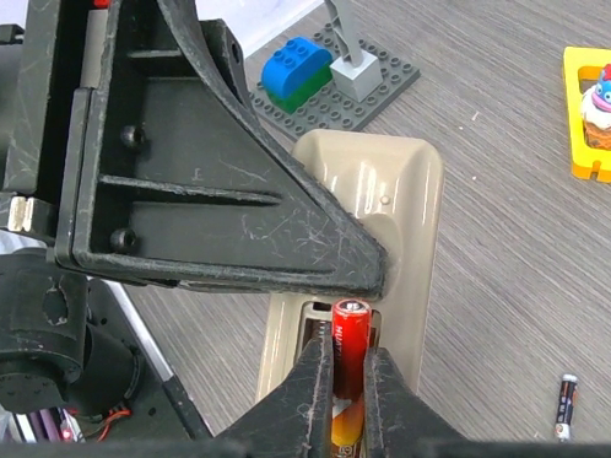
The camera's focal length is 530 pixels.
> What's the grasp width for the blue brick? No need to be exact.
The blue brick: about 4cm.
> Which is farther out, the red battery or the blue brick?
The blue brick is the more distant one.
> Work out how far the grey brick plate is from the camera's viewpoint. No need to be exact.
About 49cm.
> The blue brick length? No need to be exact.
It measures roughly 6cm.
